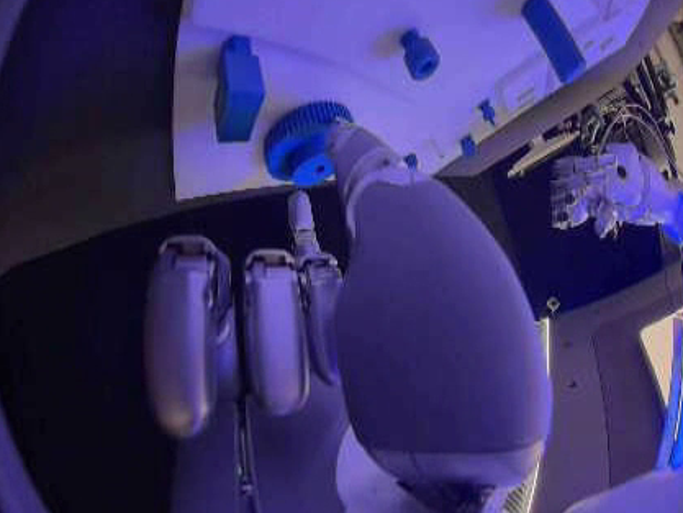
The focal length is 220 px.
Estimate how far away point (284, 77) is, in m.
0.082
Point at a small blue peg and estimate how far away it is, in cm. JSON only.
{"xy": [418, 53], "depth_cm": 7.1}
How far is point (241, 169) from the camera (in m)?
0.131
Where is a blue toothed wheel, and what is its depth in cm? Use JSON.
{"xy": [307, 140], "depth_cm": 11.5}
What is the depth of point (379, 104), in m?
0.128
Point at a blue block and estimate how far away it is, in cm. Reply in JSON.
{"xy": [238, 87], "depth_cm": 5.4}
